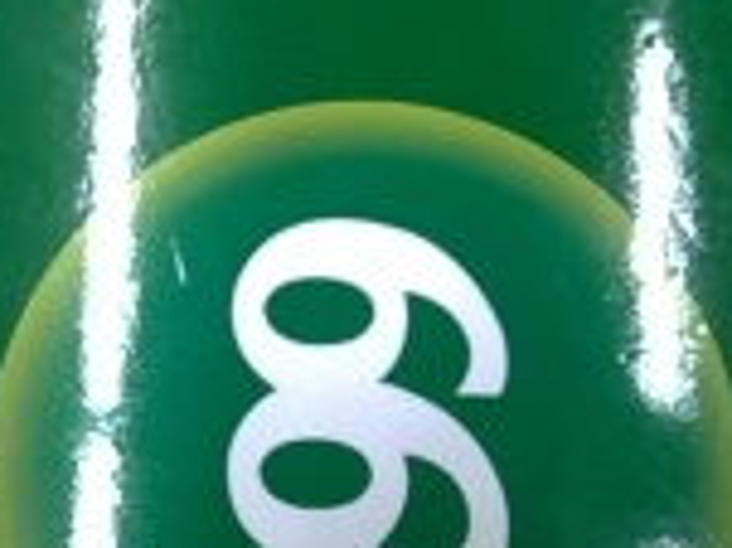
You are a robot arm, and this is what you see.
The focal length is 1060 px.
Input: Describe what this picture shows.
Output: It is a close-up of a glossy green surface with bright white glare streaks and part of a round design with a yellow-green rim and bold white characters inside.
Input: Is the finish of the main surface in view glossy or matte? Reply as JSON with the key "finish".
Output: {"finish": "glossy"}
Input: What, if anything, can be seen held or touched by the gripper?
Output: No gripper fingers are visible, so the photo doesn't show whether anything is being held or touched.
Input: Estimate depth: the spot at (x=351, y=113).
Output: That's 3.0 inches.
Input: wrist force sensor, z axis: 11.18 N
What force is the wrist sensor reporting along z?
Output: 11.18 N
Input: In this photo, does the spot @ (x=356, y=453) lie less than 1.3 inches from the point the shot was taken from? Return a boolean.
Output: False
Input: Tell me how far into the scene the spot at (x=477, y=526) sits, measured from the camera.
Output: That's 2.9 inches.
